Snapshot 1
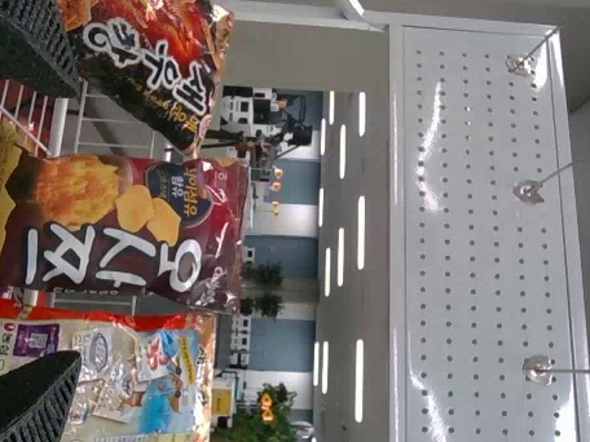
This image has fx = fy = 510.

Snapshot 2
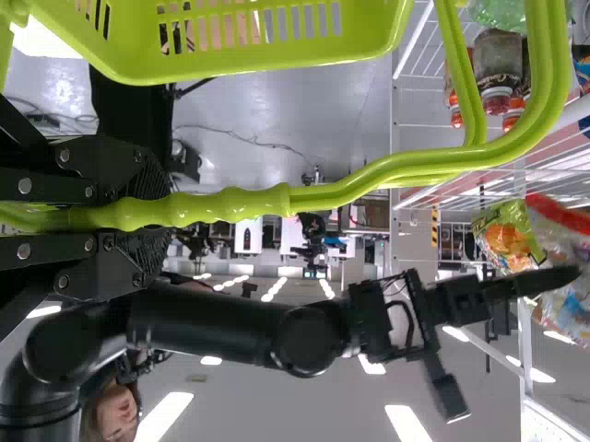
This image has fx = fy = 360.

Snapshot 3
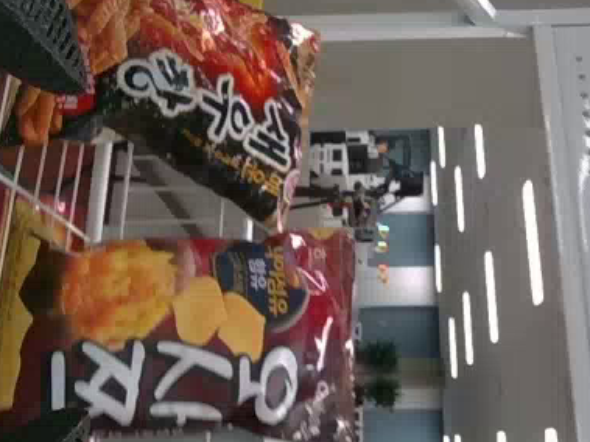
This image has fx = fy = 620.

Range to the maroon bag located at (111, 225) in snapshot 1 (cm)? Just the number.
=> 40.7
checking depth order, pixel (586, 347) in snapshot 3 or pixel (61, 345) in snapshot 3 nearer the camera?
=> pixel (61, 345) in snapshot 3
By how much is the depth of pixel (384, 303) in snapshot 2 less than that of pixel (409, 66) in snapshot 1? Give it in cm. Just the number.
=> 11.8
